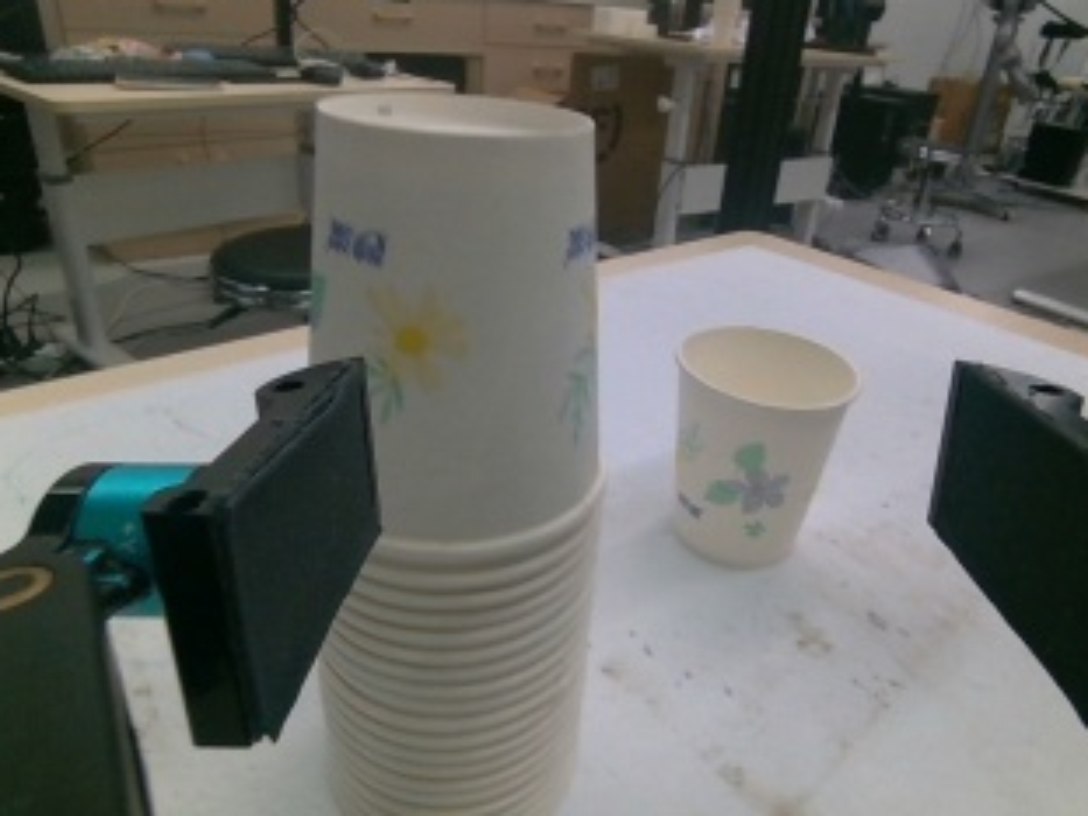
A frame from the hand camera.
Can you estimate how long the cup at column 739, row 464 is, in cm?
Probably 9.8 cm.
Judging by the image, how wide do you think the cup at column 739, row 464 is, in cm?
5.6 cm, roughly.
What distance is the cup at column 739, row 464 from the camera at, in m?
Estimated at 0.281 m.
